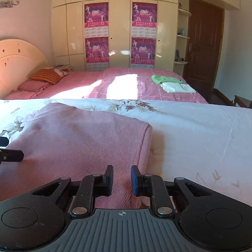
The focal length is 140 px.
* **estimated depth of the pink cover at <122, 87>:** 1.1 m
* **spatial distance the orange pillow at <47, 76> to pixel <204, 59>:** 2.8 m
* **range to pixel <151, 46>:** 2.0 m
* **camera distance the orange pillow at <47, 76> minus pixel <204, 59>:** -1.0 m
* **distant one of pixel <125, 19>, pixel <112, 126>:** pixel <125, 19>
